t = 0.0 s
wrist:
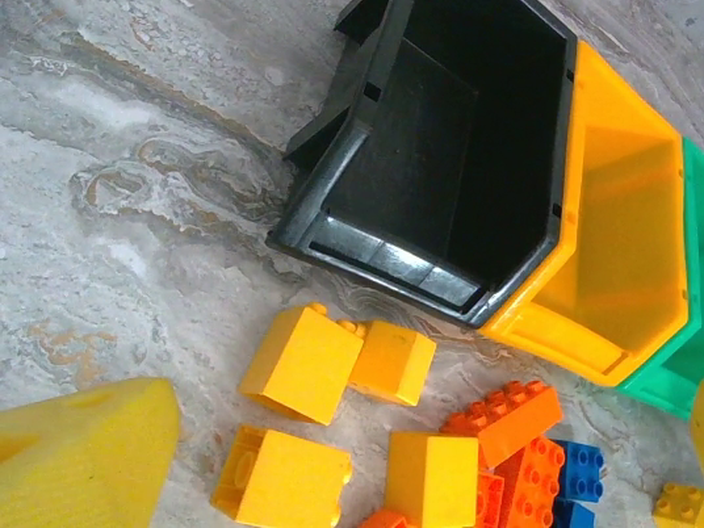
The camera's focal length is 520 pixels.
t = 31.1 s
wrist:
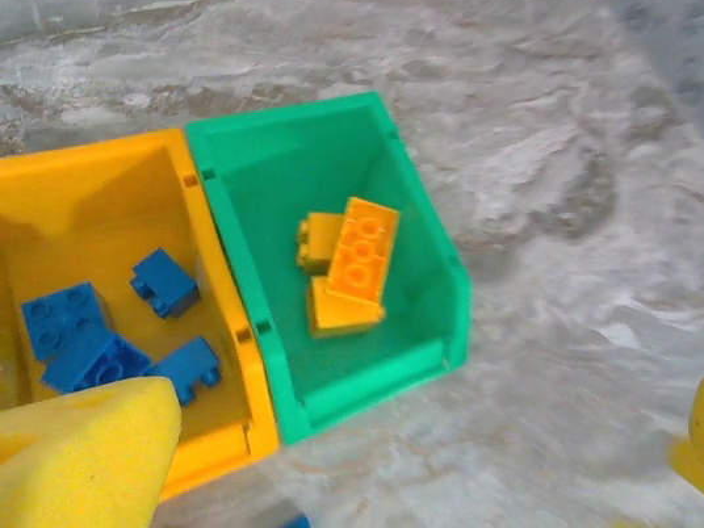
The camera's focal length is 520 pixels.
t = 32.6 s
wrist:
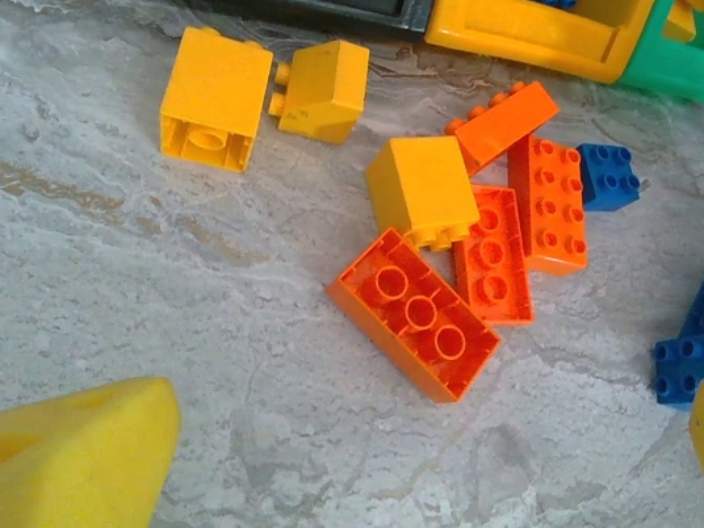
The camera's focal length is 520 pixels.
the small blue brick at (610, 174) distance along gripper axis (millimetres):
181
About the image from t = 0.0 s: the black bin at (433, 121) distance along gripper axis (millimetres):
253
